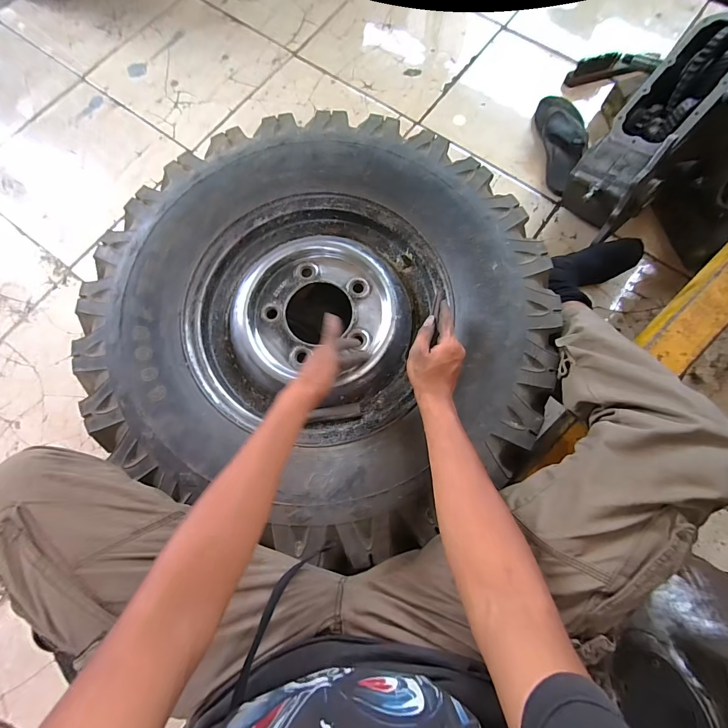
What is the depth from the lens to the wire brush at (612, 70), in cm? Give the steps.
Edge pixels: (564, 78), (662, 60)
Actual size across the view ≈ 21.9 cm
Size in the image = √((662 - 564)² + (78 - 60)²) = 100 px
Focal length ≈ 360 px
Distance from the camera = focal length · actual size / size in the image = 360 · 21.9 / 100 = 78.8 cm
